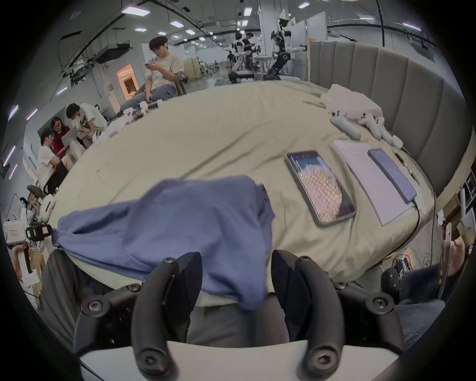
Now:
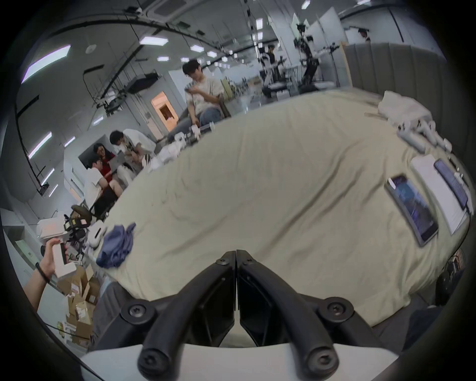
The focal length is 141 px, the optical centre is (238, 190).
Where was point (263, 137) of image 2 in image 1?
[192, 113]
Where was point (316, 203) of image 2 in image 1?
[202, 168]
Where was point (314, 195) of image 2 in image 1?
[203, 162]
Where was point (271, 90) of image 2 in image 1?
[238, 76]
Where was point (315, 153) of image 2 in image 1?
[225, 128]
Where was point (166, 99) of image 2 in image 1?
[132, 72]
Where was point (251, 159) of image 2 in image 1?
[171, 132]
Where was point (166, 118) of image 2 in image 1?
[129, 92]
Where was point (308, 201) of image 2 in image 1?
[195, 166]
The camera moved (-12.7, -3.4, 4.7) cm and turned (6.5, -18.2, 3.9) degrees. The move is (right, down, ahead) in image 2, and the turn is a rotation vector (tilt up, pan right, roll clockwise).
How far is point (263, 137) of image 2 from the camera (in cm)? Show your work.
In image 1: (192, 113)
Lens distortion: too large to triangulate
Depth ≈ 50.1 cm
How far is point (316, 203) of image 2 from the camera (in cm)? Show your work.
In image 1: (202, 168)
Lens distortion: too large to triangulate
Depth ≈ 23.1 cm
